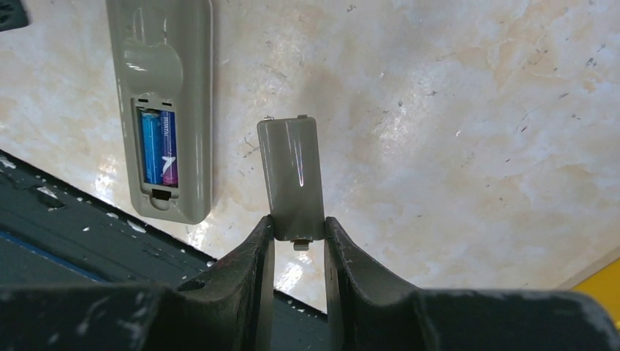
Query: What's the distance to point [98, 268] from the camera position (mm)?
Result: 240 mm
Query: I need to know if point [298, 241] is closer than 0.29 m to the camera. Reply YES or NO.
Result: YES
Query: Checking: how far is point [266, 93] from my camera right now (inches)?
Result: 6.9 in
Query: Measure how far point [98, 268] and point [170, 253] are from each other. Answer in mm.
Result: 64 mm
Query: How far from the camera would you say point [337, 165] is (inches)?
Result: 7.5 in
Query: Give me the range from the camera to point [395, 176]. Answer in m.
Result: 0.189 m
